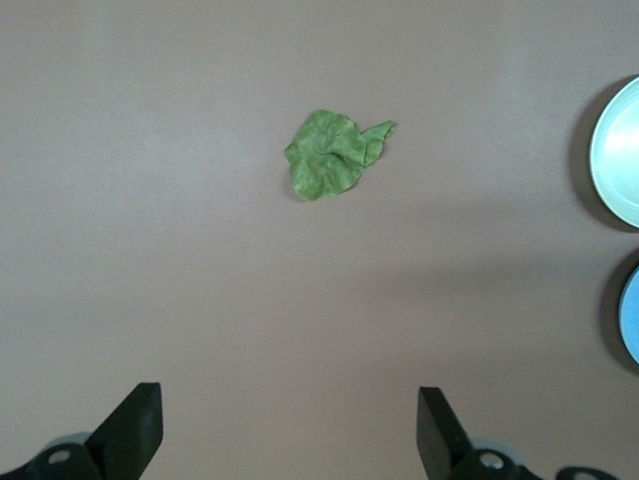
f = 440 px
For alignment with the leaf at (328, 154), what lateral step should the arm take in inches? Roughly is fine.
Right 1in
how far forward must the claw go to be level with the leaf at (328, 154)
I need it in inches. Roughly is fine.
15in
Vertically, in the tool's frame, how far is it from the tool tip's line to the leaf at (328, 154) in inches? Roughly is fine.
Up 5in
